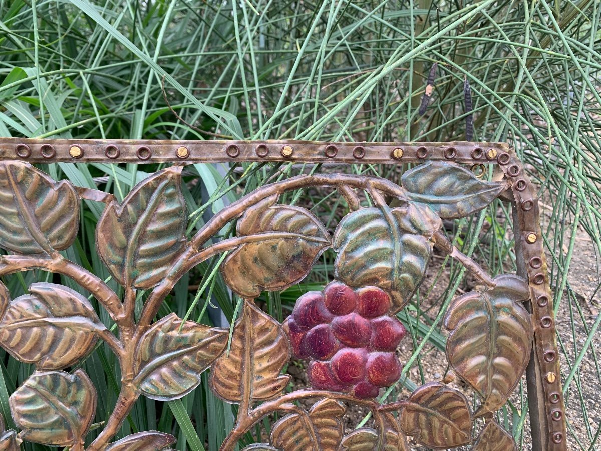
[request] What width must the gripper clear to close on the embossed copper leaf @ <491, 339>? Report lengths in inches.
[reply] ~2.5 inches
[request] What does the embossed copper leaf @ <491, 339> measure lengthwise? Report lengths in inches.
[reply] ~4.3 inches
[request] Please report the distance between the lens and the embossed copper leaf @ <491, 339>. Report lengths in inches.
[reply] ~20.3 inches
